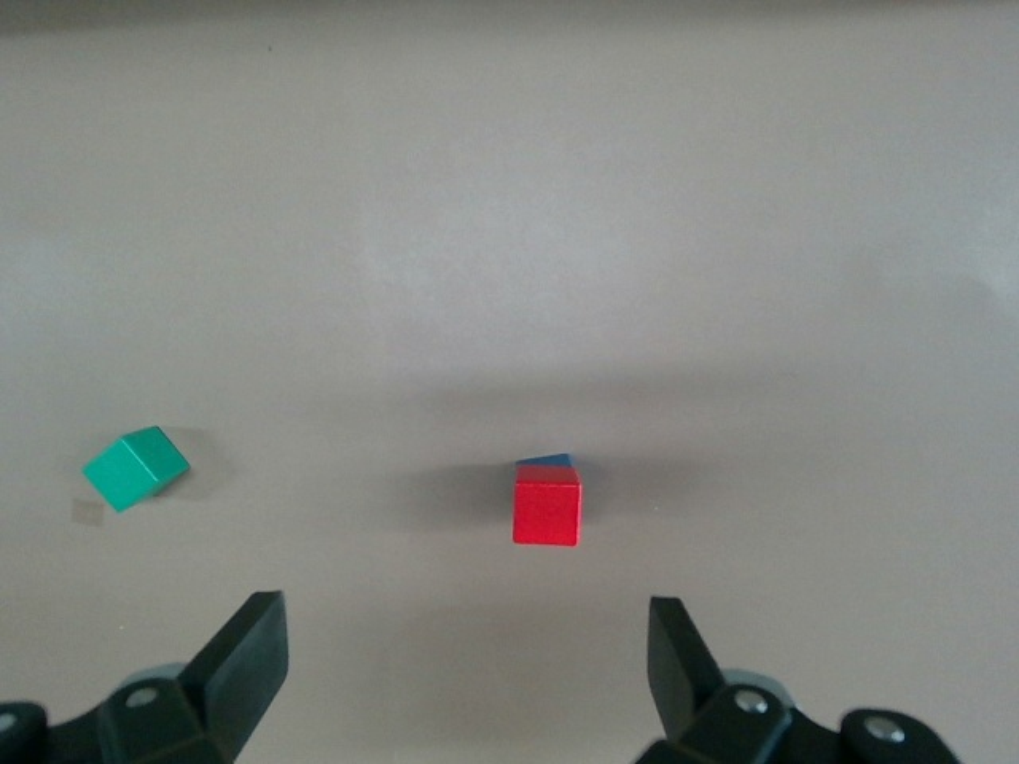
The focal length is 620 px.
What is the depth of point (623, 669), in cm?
58.0
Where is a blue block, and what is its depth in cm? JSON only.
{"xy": [561, 460], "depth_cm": 53.3}
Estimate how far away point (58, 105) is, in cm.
52.5
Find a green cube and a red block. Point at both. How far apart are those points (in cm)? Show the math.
Green cube: at (144, 462), depth ≈ 51.1 cm
Red block: at (546, 497), depth ≈ 45.9 cm
Gap in the image plane ≈ 33.4 cm
Depth gap = 51.1 − 45.9 = 5.2 cm
Distance = √(gap in the image plane² + depth gap²) = √(33.4² + 5.2²) = 33.8 cm
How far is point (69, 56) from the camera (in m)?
0.520
